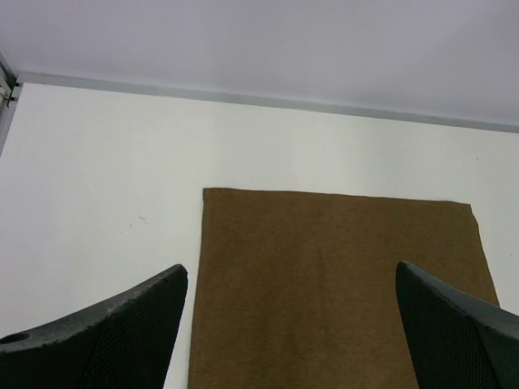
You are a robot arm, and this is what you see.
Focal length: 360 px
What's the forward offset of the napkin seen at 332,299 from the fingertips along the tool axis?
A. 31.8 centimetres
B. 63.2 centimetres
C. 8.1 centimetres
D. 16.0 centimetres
D
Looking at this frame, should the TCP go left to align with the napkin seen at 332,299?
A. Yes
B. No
B
